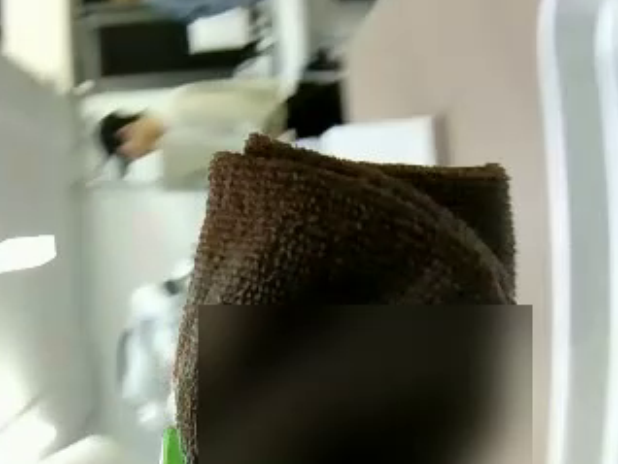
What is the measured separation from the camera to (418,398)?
0.09 meters

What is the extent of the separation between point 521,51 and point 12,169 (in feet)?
13.11

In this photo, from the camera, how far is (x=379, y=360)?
9.2 centimetres

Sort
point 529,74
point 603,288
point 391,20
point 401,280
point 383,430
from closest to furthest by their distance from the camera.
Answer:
1. point 383,430
2. point 401,280
3. point 603,288
4. point 529,74
5. point 391,20

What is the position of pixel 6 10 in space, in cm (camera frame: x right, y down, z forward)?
(-201.4, -154.0, 437.4)

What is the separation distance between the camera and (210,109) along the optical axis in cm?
260.2

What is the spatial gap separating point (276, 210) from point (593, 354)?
0.25 meters

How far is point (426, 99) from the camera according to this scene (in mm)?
651

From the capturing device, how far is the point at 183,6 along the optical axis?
3937 millimetres

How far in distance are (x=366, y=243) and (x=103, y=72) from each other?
5322 millimetres

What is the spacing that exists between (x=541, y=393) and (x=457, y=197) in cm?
32.4

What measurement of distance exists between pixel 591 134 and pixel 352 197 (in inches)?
9.05

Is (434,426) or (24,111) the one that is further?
(24,111)

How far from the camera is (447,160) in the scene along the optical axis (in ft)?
1.98

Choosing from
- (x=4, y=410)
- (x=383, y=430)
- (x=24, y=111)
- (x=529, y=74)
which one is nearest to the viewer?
(x=383, y=430)

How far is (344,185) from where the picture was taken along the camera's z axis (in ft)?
0.42

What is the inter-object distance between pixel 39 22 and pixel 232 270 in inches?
191.95

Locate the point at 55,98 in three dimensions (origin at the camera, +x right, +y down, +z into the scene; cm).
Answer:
(-177.5, -96.8, 475.2)

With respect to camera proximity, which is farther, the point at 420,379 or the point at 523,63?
the point at 523,63

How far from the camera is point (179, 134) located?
263.1 centimetres

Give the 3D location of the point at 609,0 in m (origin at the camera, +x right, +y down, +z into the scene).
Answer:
(0.140, -0.104, 0.295)

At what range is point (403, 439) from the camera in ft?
0.29

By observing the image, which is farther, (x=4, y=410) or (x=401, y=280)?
(x=4, y=410)
